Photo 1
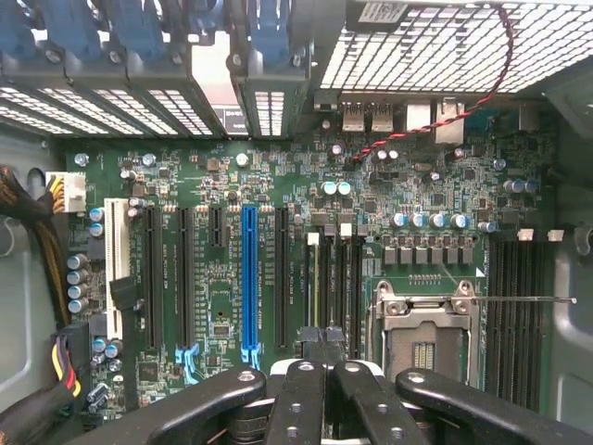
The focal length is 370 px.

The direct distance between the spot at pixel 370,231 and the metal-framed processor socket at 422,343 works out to 83 mm.
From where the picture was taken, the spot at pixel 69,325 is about 223 mm away.
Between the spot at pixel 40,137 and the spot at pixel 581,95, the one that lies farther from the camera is the spot at pixel 40,137.
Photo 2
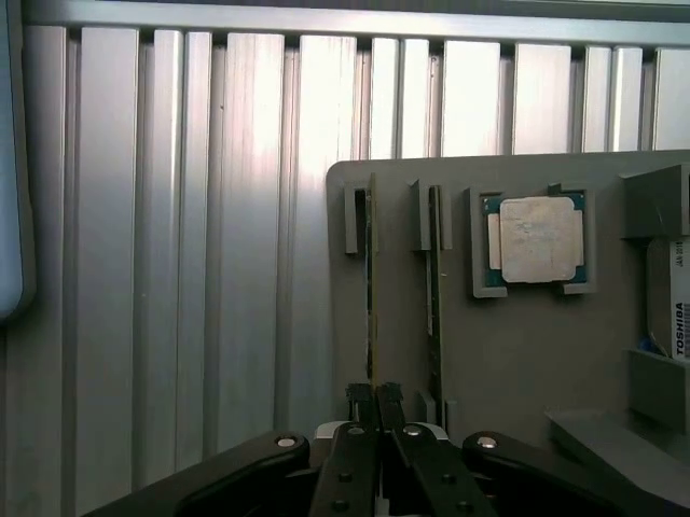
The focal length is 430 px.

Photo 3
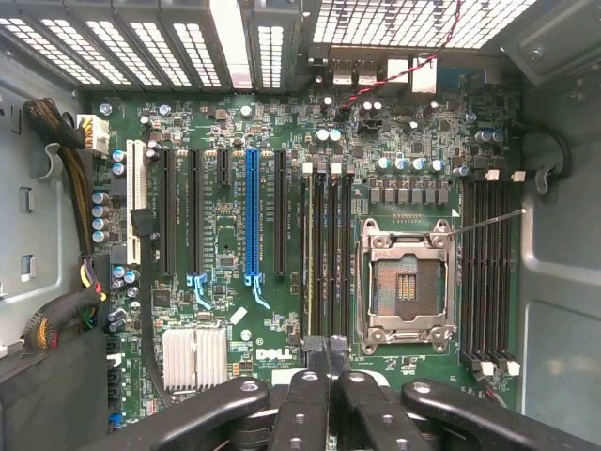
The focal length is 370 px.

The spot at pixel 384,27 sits 218 mm from the camera.
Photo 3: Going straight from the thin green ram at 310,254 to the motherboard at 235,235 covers 57 mm.
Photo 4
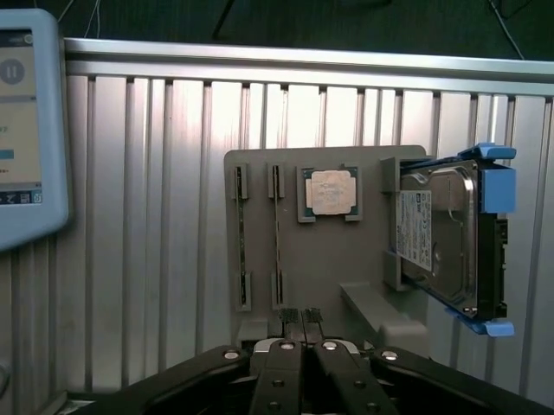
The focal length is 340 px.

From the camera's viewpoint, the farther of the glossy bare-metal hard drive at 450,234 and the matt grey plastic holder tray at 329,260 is the matt grey plastic holder tray.
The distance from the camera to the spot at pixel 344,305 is 357 mm.
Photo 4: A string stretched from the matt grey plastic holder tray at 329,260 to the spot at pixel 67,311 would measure 285 mm.
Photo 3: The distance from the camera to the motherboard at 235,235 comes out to 274 mm.
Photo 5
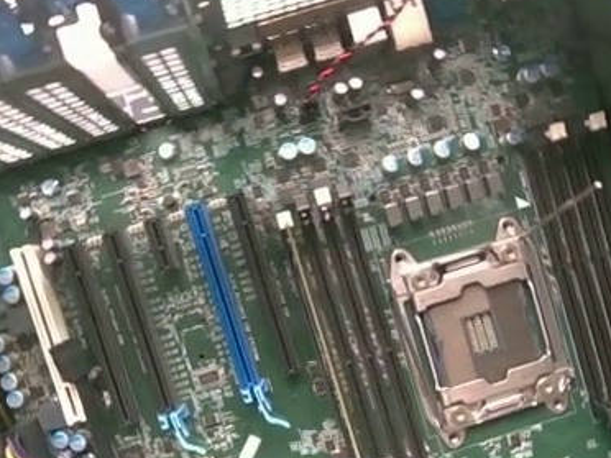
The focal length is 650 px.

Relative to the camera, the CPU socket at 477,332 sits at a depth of 317 mm.
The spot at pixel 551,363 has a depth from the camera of 314 mm.
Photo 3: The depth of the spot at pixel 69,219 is 250 mm.
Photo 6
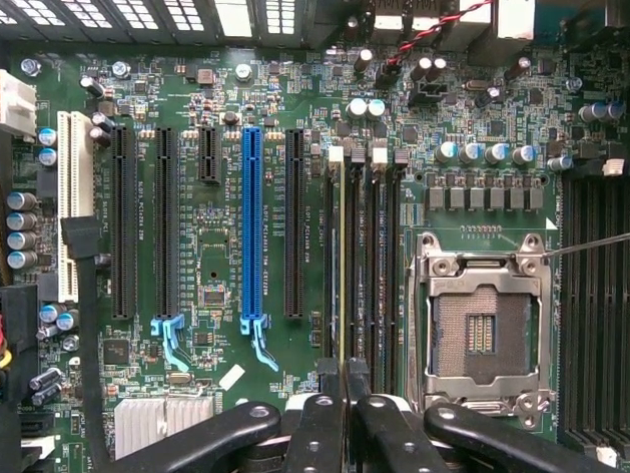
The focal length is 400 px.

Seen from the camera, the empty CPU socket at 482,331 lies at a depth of 201 mm.
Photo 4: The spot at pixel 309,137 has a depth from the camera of 355 mm.
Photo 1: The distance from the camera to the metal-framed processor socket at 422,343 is 243 mm.
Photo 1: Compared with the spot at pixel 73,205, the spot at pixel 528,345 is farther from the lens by 35 mm.
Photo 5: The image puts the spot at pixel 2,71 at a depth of 209 mm.
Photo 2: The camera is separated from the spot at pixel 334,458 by 93 mm.
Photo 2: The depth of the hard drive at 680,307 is 200 mm.
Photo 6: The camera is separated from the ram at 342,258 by 186 mm.
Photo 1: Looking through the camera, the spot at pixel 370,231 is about 241 mm away.
